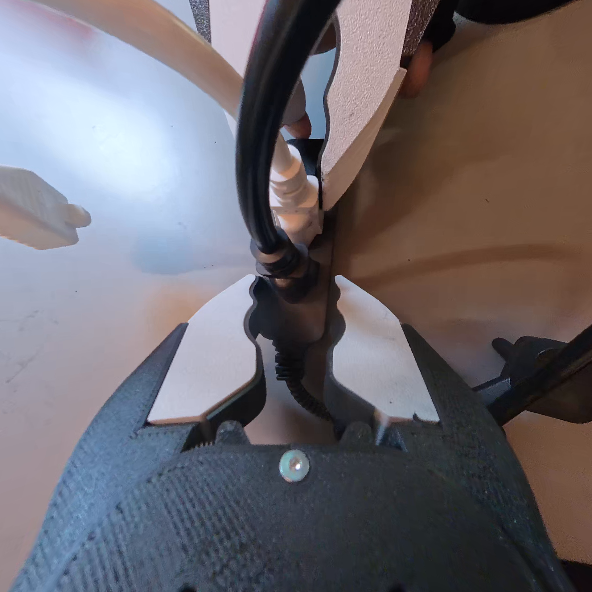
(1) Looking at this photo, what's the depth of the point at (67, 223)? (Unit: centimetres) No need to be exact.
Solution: approx. 12 cm
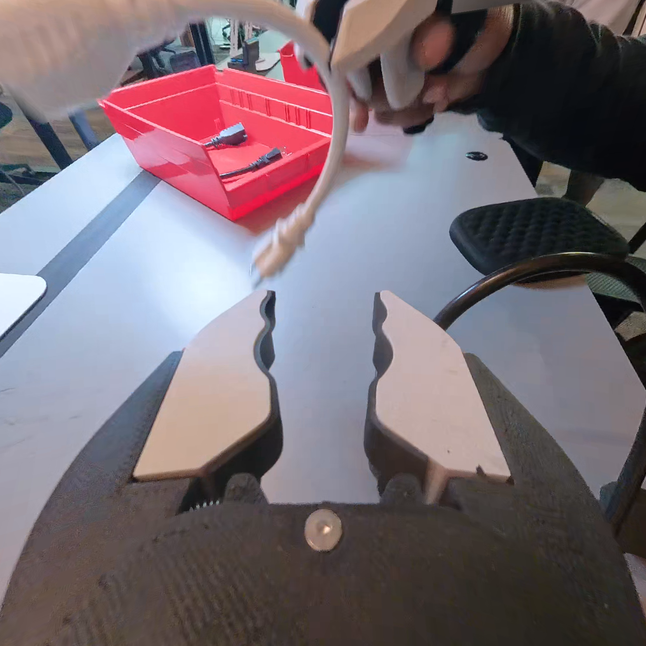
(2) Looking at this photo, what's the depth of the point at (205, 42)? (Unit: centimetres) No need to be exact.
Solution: approx. 317 cm
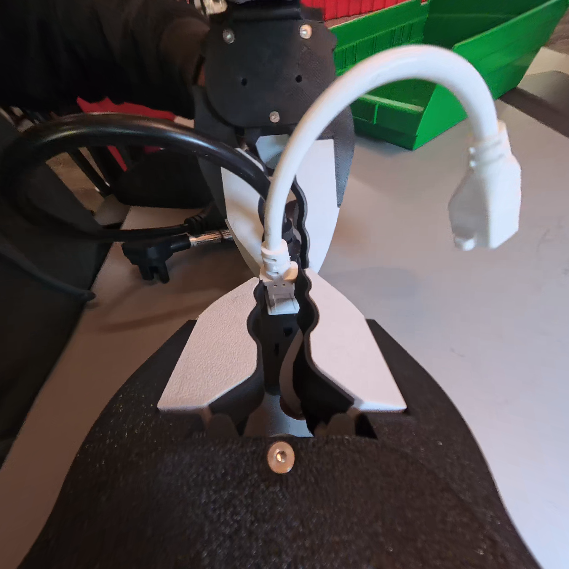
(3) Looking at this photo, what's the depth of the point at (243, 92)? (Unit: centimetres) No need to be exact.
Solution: approx. 13 cm
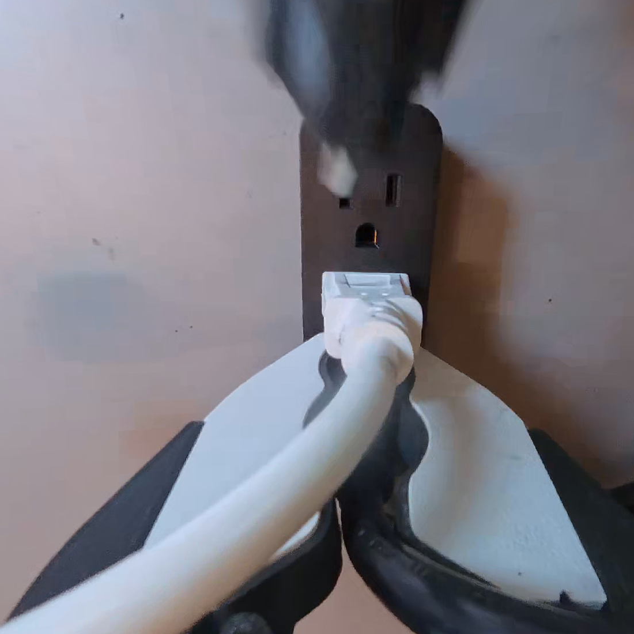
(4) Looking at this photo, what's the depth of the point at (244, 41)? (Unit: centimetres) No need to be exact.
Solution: approx. 15 cm
